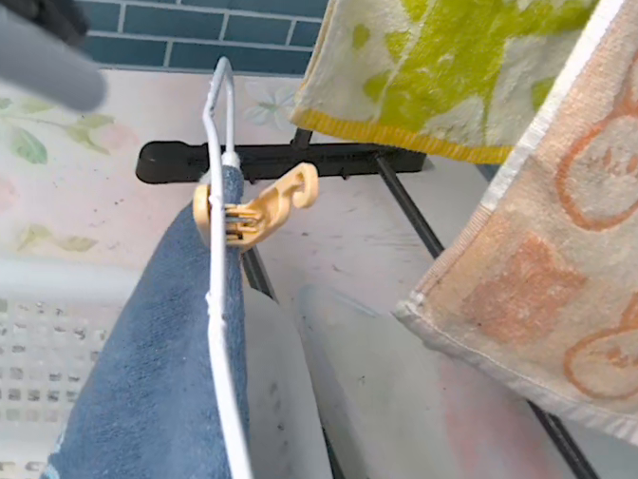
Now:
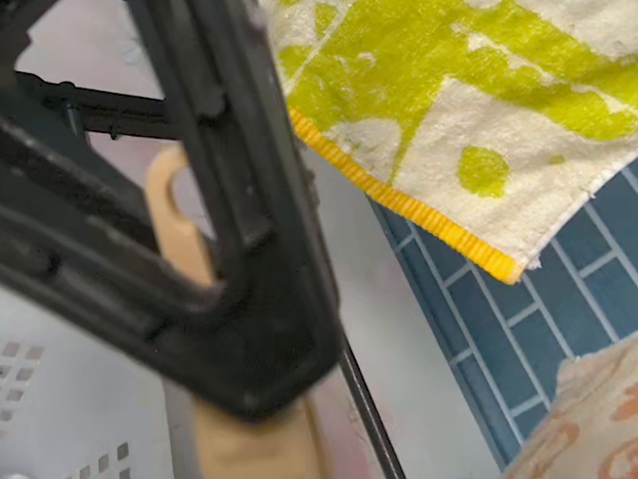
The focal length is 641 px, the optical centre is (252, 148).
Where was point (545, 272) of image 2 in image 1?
out of view
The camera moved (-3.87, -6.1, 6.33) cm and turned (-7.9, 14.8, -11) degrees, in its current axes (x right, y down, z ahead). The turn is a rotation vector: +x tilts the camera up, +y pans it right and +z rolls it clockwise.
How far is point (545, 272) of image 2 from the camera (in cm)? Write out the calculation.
Same point in image 1: out of view, so can't triangulate
Depth by eye ≈ 58.0 cm
